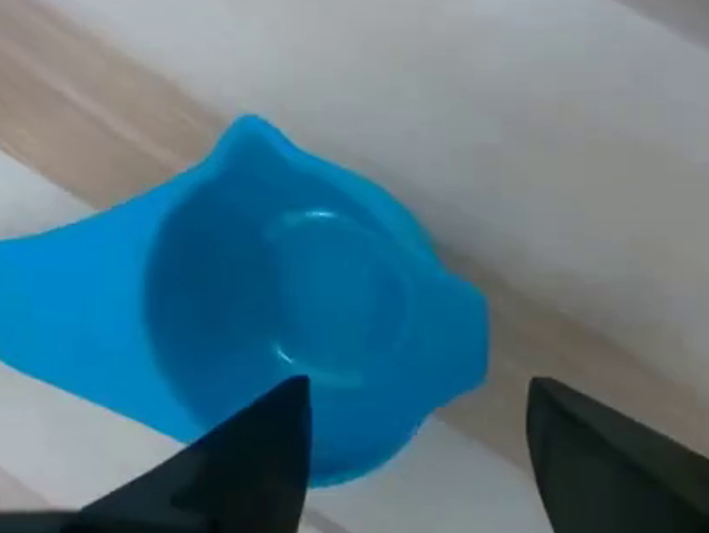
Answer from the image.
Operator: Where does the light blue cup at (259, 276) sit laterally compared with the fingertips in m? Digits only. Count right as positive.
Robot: -0.032
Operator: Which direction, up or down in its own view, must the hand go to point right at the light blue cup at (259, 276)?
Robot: up
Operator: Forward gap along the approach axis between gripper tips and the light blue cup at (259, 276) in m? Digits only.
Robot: 0.009
